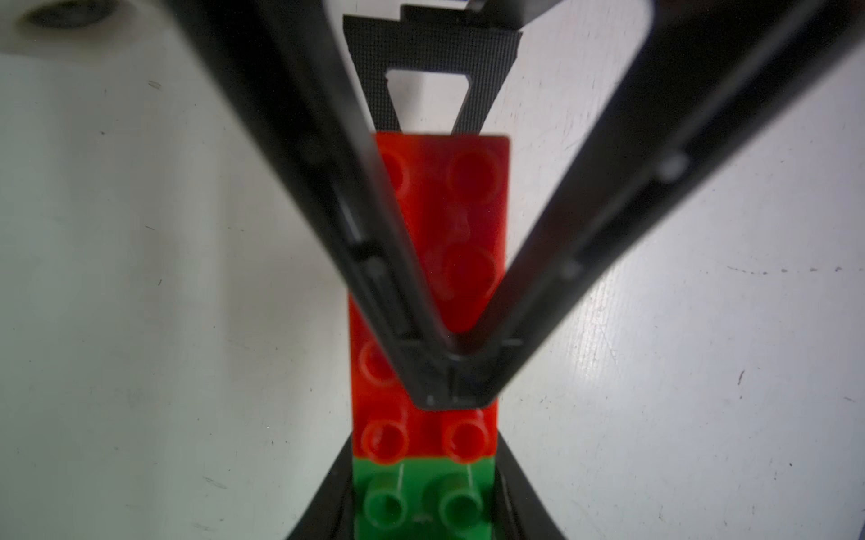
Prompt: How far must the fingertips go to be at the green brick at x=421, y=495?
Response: 2.8 cm

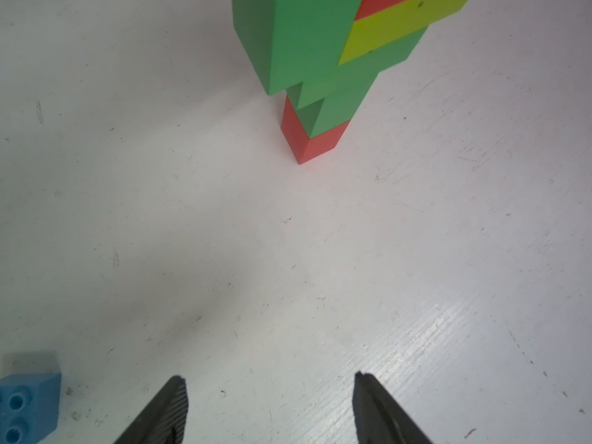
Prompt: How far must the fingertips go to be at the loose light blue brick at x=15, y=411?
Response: 15.7 cm

